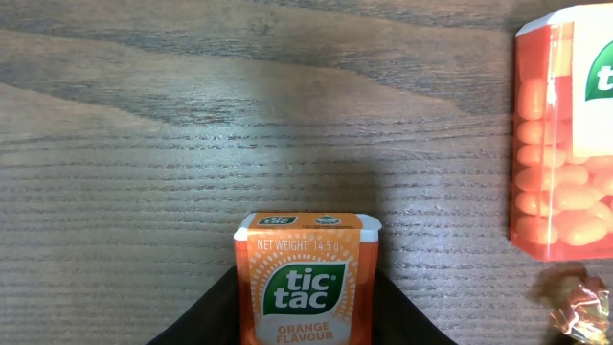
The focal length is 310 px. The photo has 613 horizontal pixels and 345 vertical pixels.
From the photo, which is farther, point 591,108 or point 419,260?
point 419,260

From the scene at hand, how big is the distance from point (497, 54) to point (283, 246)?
78 mm

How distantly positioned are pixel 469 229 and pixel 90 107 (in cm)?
11.8

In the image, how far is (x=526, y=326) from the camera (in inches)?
3.82

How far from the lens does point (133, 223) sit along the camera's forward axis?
95 mm

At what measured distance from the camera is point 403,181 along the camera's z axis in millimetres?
91

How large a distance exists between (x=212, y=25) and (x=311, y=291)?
0.076 m

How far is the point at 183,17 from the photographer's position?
3.36 inches

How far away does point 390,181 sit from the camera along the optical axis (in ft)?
0.299

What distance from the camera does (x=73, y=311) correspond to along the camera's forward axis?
0.326ft

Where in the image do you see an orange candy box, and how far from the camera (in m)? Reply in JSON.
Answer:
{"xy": [306, 280], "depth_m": 0.076}

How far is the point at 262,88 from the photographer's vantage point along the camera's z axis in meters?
0.088

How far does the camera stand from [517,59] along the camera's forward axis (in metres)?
0.084

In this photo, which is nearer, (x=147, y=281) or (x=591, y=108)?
(x=591, y=108)

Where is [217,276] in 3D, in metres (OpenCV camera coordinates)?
(-0.025, 0.032, 0.097)

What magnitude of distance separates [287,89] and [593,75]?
7.4 centimetres

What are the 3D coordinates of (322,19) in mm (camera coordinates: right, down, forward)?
(6, -42, 85)

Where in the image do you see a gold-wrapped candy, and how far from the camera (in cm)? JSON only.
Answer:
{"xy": [577, 305], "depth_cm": 9.0}
